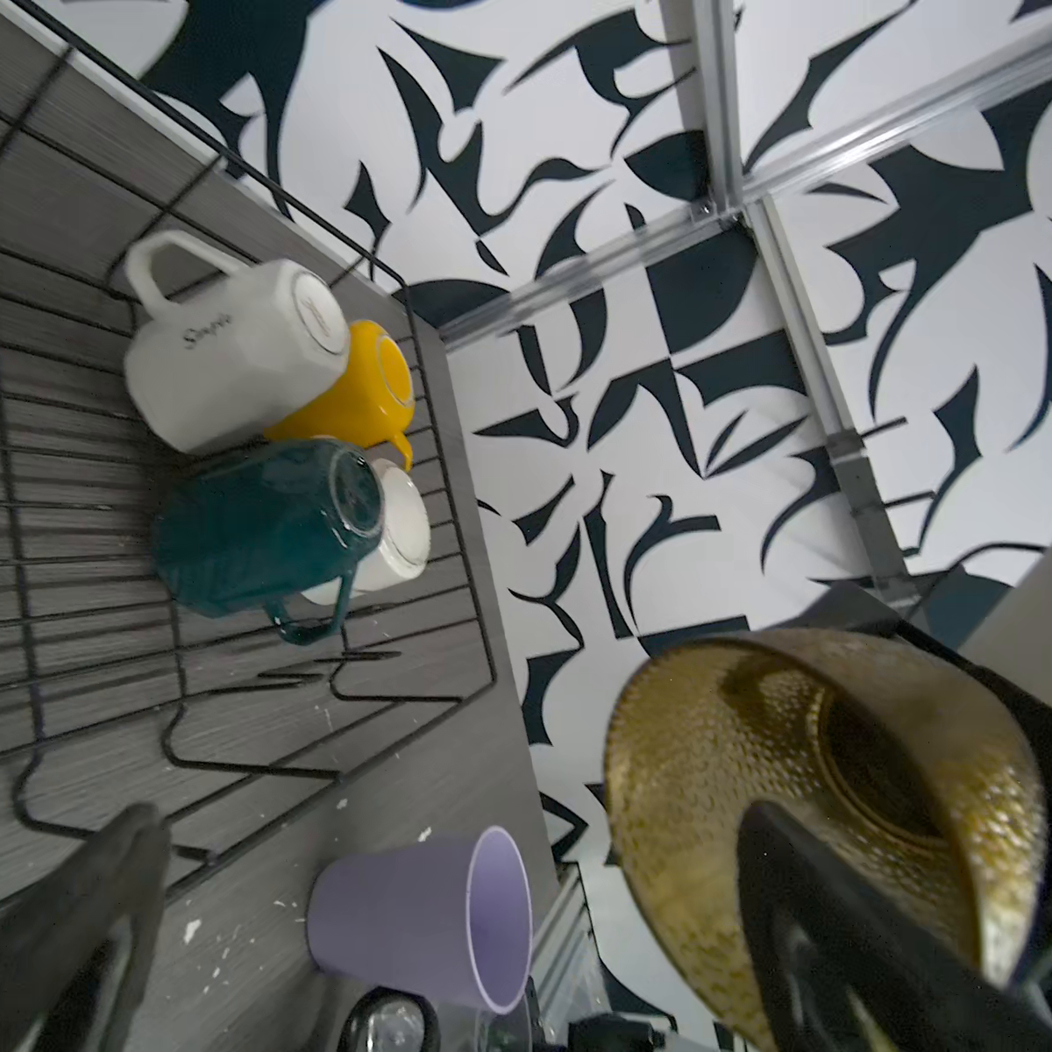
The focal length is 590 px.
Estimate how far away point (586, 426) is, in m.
0.839
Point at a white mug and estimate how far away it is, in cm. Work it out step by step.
Pixel: (234, 356)
Endpoints: (133, 341), (349, 342)
Size in the image = sqrt((349 - 133)^2 + (342 - 341)^2) = 216 px
Real size ≈ 12.5 cm
Distance from the camera = focal length * real size / size in the image = 590 * 12.5 / 216 = 34.1 cm
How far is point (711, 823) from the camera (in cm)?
14.3
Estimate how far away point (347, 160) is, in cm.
58.3
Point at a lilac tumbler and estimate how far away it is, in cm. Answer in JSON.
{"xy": [415, 914], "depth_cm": 34.0}
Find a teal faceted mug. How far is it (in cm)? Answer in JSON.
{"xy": [275, 523], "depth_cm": 29.3}
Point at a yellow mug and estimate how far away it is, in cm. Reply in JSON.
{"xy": [363, 410], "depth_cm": 40.4}
